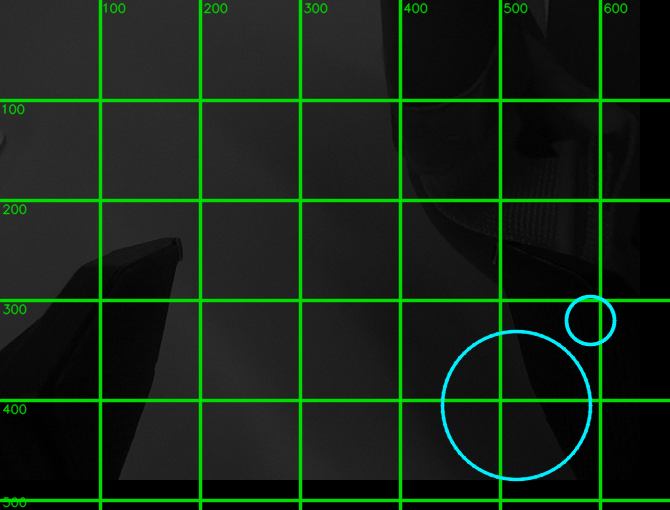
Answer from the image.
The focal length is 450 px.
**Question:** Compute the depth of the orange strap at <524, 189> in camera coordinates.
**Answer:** 9.2 cm

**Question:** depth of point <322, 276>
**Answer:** 16.7 cm

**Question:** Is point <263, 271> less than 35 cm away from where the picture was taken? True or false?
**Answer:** True

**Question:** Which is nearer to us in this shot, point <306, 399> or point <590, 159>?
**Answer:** Point <590, 159>

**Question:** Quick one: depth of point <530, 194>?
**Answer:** 9.1 cm

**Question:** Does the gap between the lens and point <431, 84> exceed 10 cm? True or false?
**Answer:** False

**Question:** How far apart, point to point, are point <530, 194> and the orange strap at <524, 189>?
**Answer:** 0.2 cm

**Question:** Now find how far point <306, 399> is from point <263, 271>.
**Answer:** 5.2 cm

